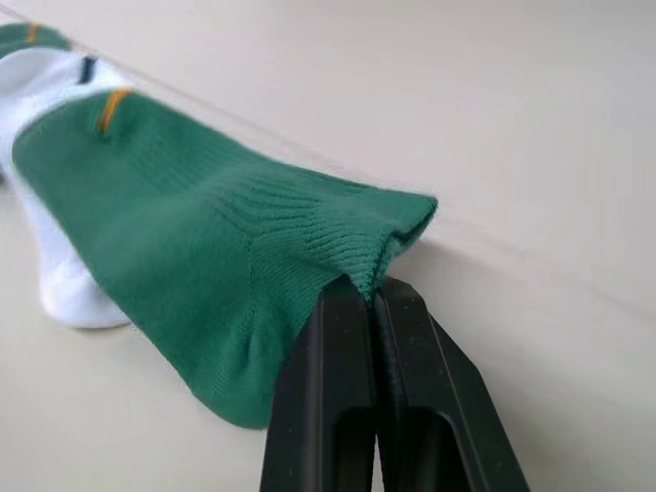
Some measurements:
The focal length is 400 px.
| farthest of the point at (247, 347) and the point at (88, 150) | the point at (88, 150) |
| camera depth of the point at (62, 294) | 6.1 inches |
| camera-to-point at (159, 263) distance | 5.0 inches |
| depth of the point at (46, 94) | 8.5 inches |
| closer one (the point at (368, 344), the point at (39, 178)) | the point at (368, 344) |
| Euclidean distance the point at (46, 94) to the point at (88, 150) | 2.6 inches |
